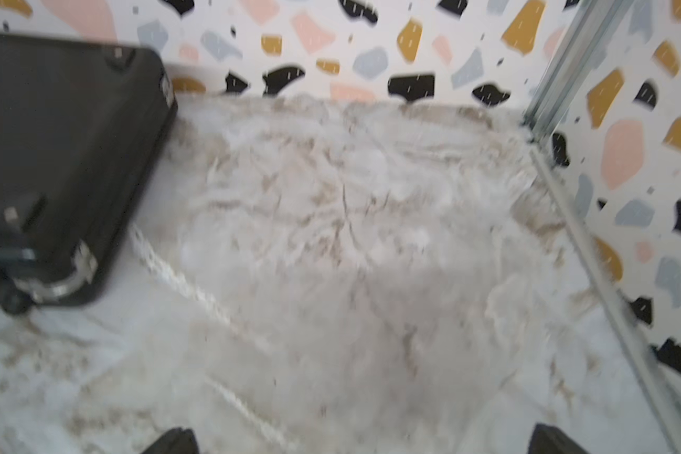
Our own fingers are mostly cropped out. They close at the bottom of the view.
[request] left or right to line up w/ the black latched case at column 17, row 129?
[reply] left
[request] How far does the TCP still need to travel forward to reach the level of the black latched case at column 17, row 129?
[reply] 6.9 inches
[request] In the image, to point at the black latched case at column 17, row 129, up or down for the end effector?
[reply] up
